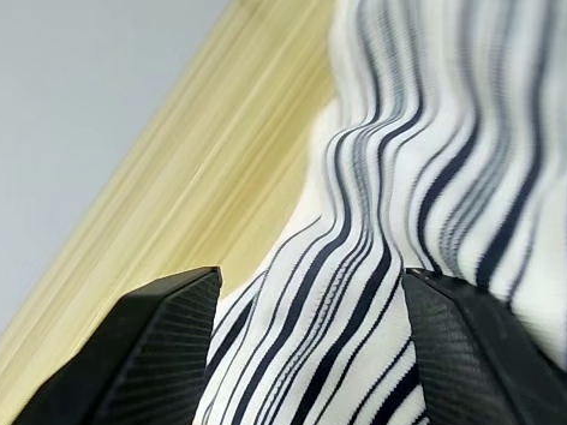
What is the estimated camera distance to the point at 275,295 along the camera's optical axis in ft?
0.472

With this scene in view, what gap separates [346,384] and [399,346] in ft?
0.066

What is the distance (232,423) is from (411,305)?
87 millimetres

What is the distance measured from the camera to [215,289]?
3.71 inches

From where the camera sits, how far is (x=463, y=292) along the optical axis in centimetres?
6.9

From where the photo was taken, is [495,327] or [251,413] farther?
[251,413]

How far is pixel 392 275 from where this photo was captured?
10.9cm

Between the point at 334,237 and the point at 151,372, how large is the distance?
0.087 m

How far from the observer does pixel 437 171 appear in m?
0.104

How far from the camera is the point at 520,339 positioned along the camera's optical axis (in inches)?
2.17

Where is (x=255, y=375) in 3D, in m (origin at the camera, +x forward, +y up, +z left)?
(0.130, -0.060, 0.011)

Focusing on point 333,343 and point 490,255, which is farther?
point 333,343

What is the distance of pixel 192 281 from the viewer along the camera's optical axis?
0.085 metres

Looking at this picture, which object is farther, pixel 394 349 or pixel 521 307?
pixel 394 349

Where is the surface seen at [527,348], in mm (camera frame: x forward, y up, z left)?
(54, -22, -40)

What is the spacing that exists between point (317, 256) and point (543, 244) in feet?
0.262

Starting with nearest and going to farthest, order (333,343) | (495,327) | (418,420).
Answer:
(495,327) → (418,420) → (333,343)

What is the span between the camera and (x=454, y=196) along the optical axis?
0.309ft

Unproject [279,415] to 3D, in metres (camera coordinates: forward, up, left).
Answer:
(0.113, -0.067, 0.002)

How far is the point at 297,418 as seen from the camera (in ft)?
0.352

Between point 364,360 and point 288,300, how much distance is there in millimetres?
43

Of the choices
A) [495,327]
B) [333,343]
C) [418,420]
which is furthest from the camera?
[333,343]
